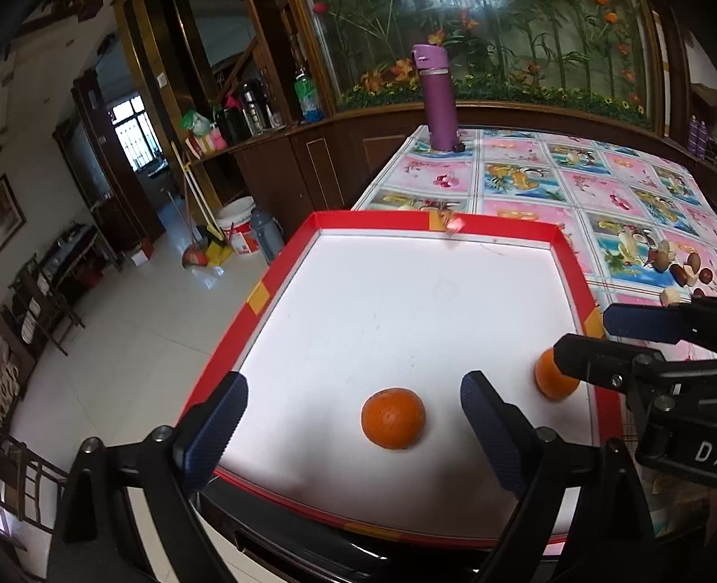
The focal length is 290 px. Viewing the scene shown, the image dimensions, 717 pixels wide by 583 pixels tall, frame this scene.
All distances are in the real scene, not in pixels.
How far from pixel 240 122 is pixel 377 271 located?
5.309ft

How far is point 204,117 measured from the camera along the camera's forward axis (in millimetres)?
1397

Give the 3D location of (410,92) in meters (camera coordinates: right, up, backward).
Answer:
(0.251, 0.943, -1.107)

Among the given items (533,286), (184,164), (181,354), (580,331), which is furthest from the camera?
(184,164)

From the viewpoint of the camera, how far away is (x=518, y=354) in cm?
17.1

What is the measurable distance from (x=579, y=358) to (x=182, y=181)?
2.269 meters

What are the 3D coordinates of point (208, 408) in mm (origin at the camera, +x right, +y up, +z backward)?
(-49, -38, -79)

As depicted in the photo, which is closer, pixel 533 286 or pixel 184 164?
pixel 533 286

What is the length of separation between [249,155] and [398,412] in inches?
64.33

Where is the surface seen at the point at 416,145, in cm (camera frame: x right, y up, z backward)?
(11.9, 29.6, -52.2)

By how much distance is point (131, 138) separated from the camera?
3.188m

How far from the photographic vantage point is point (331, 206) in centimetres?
158.6

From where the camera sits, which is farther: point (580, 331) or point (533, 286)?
point (533, 286)

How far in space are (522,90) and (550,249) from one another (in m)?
1.256

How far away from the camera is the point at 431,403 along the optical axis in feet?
0.524

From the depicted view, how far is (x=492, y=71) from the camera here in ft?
3.047

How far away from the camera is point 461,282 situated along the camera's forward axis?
230 mm

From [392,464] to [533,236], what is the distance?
241 mm

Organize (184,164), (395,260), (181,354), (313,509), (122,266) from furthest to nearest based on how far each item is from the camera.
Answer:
1. (122,266)
2. (184,164)
3. (181,354)
4. (395,260)
5. (313,509)

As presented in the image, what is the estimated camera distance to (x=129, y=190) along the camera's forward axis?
2.354 metres

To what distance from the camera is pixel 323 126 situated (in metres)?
1.289

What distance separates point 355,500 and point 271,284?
0.182m

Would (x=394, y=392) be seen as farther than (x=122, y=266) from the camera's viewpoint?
No
